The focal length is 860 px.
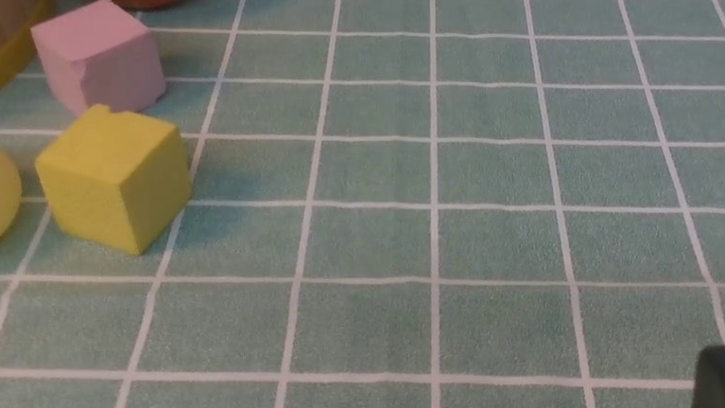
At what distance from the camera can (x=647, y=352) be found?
0.879 ft

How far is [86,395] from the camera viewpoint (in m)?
0.268

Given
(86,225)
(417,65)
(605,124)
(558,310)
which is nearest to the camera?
(558,310)

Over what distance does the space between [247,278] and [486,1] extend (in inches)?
8.10

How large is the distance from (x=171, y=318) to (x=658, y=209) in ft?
0.586

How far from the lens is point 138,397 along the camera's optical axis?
0.267 m

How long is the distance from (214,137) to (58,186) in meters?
0.073

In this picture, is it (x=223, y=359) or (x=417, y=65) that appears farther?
(x=417, y=65)

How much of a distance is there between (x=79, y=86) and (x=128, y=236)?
7.7cm

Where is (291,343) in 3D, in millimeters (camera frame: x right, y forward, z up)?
(-23, 278, -45)

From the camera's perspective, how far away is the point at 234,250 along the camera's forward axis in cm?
30.9

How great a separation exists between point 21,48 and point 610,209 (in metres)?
0.260

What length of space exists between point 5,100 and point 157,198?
0.113m

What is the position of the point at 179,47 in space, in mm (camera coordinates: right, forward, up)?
(-85, 405, 72)

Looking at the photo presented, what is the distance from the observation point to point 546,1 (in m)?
0.423

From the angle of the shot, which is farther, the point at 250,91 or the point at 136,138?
the point at 250,91

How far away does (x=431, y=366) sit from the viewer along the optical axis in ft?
0.880

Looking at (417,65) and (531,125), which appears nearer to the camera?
(531,125)

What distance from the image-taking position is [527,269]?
29.6 centimetres

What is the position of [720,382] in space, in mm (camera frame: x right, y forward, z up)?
(41, 96, -20)

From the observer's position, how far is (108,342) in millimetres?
283

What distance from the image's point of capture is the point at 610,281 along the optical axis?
290mm

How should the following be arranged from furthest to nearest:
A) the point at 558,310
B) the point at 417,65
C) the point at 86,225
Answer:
the point at 417,65 > the point at 86,225 > the point at 558,310
